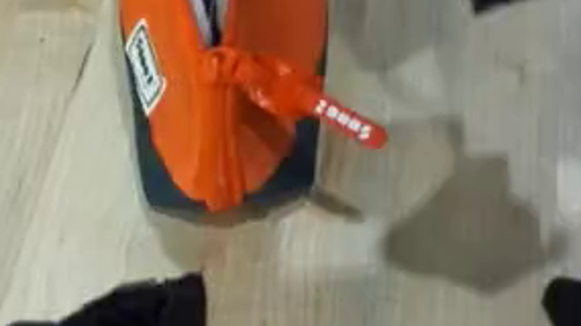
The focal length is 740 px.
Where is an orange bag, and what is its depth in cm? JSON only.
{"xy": [229, 100], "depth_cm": 26.4}
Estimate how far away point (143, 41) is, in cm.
31.5
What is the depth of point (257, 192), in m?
0.322
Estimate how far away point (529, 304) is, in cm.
29.8
